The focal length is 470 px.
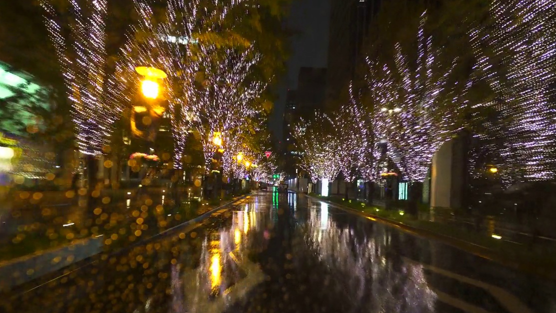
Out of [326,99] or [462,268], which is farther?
[326,99]

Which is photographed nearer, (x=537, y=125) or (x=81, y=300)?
(x=81, y=300)

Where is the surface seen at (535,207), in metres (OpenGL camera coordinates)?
(9.38, -1.86, -17.32)

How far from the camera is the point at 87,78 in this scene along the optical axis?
1189 cm

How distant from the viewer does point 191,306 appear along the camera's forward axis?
6.42 metres

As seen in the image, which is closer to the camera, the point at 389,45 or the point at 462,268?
the point at 462,268

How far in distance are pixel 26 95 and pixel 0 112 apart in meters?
0.87

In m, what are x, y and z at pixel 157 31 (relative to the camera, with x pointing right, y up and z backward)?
(-3.35, 3.49, -12.98)

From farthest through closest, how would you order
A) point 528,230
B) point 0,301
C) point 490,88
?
1. point 528,230
2. point 490,88
3. point 0,301

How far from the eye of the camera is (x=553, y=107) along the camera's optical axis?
13.4 metres

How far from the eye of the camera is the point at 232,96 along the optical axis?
84.1ft

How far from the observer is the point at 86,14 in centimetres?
1075

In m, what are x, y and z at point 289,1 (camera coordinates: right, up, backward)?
(0.25, 3.29, -10.00)

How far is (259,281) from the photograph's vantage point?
823 centimetres

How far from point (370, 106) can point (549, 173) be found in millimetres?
12892

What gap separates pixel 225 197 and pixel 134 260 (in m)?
29.6

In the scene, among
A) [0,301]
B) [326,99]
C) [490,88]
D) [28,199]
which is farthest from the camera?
[326,99]

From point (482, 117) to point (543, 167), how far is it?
4.16 m

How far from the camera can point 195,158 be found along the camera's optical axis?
74.1 feet

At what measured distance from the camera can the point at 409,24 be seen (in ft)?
63.1

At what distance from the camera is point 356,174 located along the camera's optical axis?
3613cm

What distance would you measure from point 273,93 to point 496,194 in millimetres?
11413

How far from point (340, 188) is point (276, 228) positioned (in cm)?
5649
